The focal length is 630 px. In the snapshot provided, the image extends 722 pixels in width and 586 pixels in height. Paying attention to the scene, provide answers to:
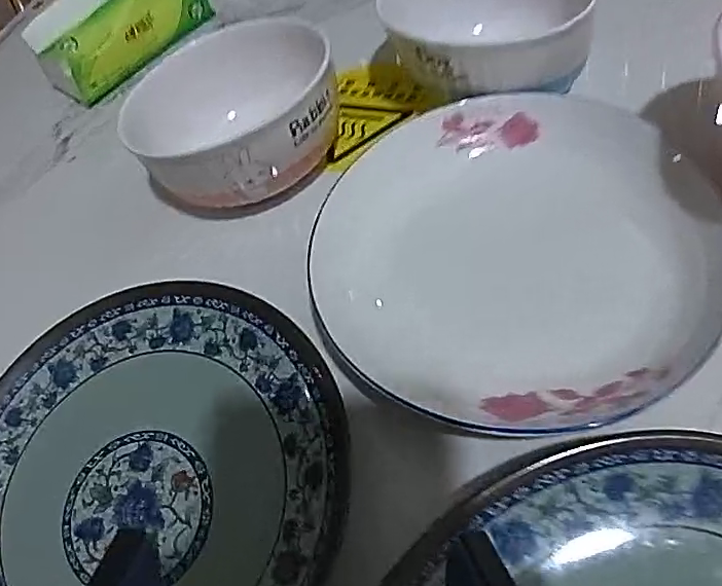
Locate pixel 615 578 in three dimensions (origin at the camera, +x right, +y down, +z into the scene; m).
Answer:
(0.083, 0.087, 0.173)

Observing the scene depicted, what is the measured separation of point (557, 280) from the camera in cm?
25.5

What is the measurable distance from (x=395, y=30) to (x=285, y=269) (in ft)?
0.42

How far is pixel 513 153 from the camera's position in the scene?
28.9cm

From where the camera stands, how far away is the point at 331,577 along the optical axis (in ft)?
0.66

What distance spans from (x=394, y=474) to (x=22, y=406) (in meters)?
0.18

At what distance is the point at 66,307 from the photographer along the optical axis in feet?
1.05

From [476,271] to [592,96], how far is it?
0.451 feet

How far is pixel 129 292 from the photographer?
27.9cm

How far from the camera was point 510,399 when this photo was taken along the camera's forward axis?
218mm

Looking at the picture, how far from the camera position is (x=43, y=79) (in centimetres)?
53.3

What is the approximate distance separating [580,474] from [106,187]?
0.33 metres

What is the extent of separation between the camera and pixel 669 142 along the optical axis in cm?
24.6

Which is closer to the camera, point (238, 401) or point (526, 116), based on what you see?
point (238, 401)

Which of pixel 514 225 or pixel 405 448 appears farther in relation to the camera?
pixel 514 225

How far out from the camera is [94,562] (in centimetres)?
22.0

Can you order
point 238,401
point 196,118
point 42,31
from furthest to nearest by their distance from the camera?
point 42,31 → point 196,118 → point 238,401

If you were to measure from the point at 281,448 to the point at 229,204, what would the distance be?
0.443ft

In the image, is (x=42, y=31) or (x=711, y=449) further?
(x=42, y=31)

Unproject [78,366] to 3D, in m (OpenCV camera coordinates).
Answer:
(-0.133, 0.033, 0.275)

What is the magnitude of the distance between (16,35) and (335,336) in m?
0.70

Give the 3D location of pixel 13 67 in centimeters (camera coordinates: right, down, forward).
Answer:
(-37.3, -26.3, 59.2)

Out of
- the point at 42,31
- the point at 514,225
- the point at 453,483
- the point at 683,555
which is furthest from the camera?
the point at 42,31
